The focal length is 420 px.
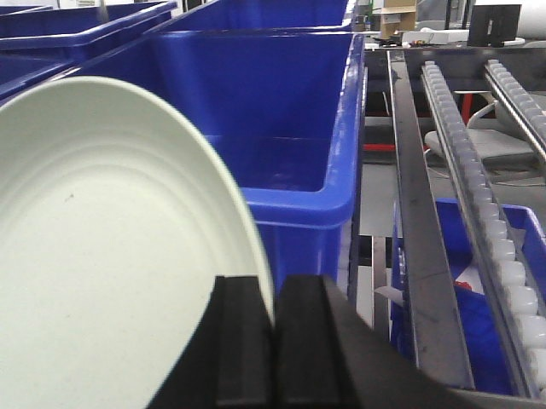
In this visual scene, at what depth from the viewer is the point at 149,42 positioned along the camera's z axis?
700 mm

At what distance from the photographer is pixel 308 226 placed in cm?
24.1

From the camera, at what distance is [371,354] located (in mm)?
80

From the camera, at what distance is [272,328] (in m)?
0.098

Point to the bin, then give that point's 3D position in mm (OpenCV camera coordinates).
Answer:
(273, 111), at (2, -138, 732)

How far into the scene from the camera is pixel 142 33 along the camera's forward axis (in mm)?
709

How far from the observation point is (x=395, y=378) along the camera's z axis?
0.071m

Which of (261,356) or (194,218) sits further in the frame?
(194,218)

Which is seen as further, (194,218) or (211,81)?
(211,81)

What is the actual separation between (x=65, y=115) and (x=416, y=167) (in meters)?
0.482

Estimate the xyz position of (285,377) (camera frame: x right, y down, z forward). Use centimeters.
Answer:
(0.2, 3.5, 8.0)

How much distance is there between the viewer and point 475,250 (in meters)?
0.466

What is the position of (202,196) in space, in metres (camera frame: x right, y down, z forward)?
(-0.027, 0.002, 0.163)

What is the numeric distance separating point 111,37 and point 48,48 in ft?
0.292

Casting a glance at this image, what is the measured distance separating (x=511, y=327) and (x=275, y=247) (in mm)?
238

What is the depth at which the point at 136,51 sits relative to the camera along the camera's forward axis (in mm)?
667

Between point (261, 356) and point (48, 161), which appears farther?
point (48, 161)

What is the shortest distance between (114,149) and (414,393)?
157 millimetres
